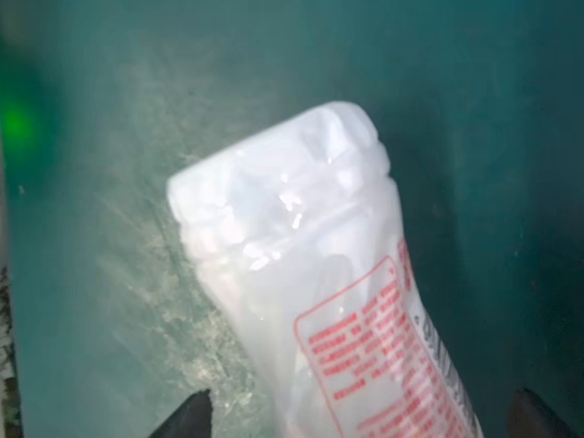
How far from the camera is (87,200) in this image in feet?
0.495

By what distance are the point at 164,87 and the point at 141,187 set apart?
35 millimetres

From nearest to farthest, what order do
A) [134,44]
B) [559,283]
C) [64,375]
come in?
[559,283] → [134,44] → [64,375]

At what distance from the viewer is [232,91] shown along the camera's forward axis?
13.3 centimetres

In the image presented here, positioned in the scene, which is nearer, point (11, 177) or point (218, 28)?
point (218, 28)

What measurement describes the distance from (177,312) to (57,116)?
0.081 m

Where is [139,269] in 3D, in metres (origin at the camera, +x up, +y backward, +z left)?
(-0.017, -0.150, 0.056)

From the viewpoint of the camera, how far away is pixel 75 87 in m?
0.146

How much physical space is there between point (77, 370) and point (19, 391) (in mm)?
27

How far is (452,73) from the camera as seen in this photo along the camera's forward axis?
0.116 m

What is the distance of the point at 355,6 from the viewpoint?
0.396ft

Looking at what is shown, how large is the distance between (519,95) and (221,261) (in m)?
0.109

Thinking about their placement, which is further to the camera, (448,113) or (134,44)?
(134,44)

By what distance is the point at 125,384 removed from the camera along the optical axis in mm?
157

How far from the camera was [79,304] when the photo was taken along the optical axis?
15.7cm

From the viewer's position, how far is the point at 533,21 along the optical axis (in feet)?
0.356

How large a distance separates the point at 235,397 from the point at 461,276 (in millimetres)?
96

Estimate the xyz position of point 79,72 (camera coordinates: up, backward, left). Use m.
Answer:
(0.050, -0.145, 0.075)

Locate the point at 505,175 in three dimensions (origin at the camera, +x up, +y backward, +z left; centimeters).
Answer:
(1.4, -11.6, -7.5)

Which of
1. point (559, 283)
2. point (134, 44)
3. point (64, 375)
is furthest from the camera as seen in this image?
point (64, 375)

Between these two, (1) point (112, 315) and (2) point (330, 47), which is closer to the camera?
(2) point (330, 47)

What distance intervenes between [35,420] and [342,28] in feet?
0.614

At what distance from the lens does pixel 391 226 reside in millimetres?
93
